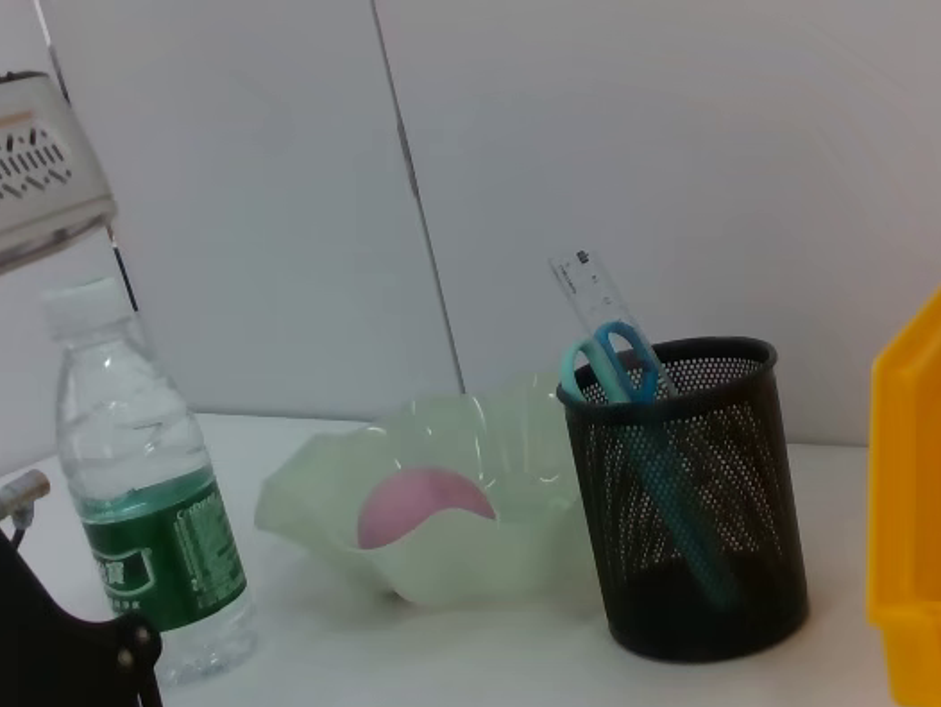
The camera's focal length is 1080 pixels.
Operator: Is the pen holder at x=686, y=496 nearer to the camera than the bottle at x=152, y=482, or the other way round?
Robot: the pen holder
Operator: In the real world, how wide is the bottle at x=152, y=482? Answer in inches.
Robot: about 2 inches
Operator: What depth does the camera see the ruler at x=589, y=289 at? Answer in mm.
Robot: about 444 millimetres
